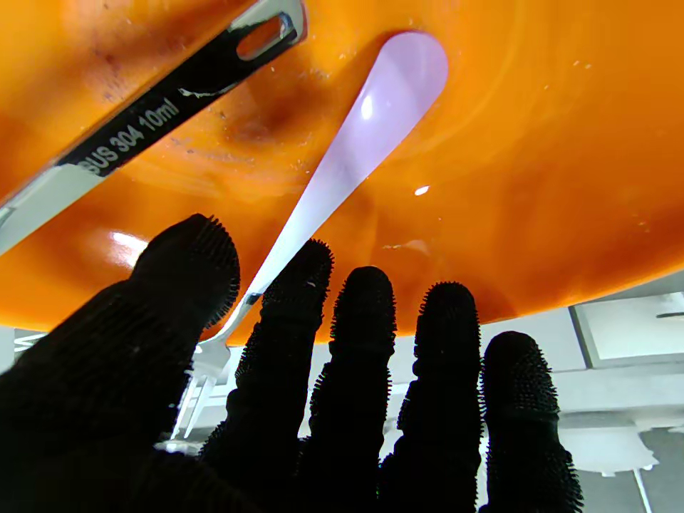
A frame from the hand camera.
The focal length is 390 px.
(1) The spot at (x=374, y=231) and the spot at (x=468, y=60): which of them is farther from the lens?
Solution: the spot at (x=374, y=231)
(2) What's the distance to the spot at (x=414, y=174) from the camera position, in centimeters?
Solution: 12.3 cm
(3) Check if the spot at (x=576, y=263) is closer to camera than the spot at (x=484, y=298). (yes/no)
Solution: yes
(4) Along the viewing direction, how far away is the spot at (x=670, y=304), in centimeters?
Solution: 32.2 cm
(5) How far from the camera would you say the spot at (x=681, y=398) is, in centimeters?
Solution: 29.4 cm
(6) Not the pixel distance, the real one: how far is the spot at (x=484, y=298) from the spot at (x=681, y=398), in centimeters?
Solution: 28.2 cm
(7) Report the point-to-point distance between the spot at (x=670, y=304) and the spot at (x=374, y=231). (Unit: centimeters)
Solution: 31.7 cm
